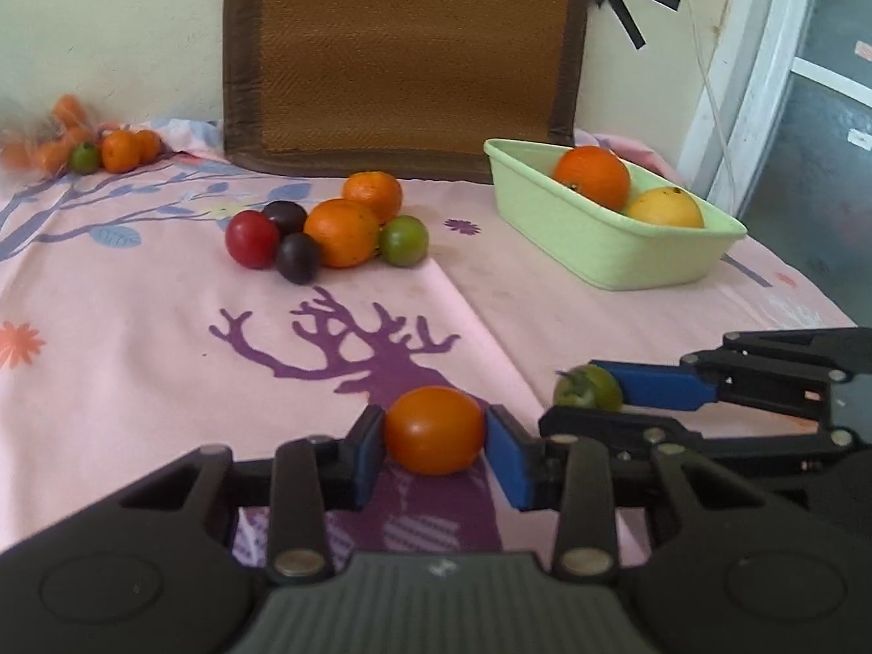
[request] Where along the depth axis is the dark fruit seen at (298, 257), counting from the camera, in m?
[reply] That's 0.229 metres.
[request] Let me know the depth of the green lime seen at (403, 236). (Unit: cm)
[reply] About 26.1 centimetres from the camera.
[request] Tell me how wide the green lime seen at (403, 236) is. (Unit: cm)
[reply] It's about 2.7 centimetres across.
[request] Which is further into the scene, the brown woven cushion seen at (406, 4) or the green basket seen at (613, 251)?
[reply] The farther one is the brown woven cushion.
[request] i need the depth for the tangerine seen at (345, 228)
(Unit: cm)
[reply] Approximately 24.6 centimetres.
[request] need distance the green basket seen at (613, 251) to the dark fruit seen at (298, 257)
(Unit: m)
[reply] It comes to 0.176 metres.
